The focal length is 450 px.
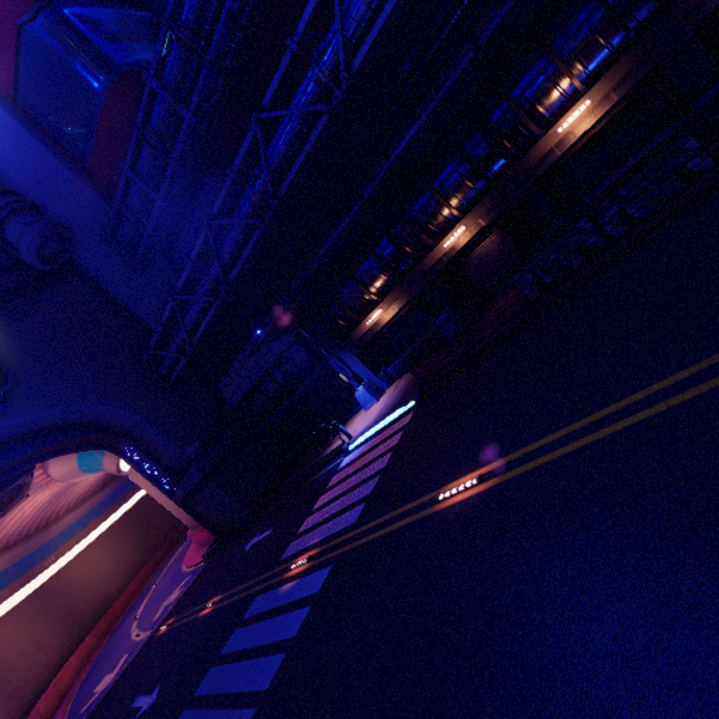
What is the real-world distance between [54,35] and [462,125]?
76.9 ft

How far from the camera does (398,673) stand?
5.94 metres

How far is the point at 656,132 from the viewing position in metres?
13.1

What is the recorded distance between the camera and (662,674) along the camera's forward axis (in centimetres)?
344

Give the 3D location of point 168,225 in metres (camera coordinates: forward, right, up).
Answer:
(26.47, -10.90, 7.59)

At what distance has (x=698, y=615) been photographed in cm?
356

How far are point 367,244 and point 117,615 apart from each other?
4770 cm

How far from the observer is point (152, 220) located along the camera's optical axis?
24.9 m

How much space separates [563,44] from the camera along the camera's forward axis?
12.7 meters

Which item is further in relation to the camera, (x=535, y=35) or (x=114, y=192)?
(x=114, y=192)

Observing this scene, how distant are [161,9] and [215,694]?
3627 centimetres

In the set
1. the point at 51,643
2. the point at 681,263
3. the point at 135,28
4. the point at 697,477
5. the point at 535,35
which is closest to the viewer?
the point at 697,477

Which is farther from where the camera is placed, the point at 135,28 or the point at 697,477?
the point at 135,28

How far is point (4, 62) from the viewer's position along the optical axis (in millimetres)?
26259

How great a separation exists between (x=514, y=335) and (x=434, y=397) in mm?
3335

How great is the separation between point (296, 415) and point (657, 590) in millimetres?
23127

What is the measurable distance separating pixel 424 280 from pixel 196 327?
12.2m

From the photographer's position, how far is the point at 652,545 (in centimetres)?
438

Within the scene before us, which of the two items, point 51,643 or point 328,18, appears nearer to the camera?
point 328,18

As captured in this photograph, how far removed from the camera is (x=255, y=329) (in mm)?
23399

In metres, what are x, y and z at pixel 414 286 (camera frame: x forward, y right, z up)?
(18.10, 2.23, 2.89)

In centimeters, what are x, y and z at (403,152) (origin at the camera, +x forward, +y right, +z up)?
(1197, 116, 538)

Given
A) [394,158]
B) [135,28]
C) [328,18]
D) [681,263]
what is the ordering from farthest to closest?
1. [135,28]
2. [328,18]
3. [394,158]
4. [681,263]
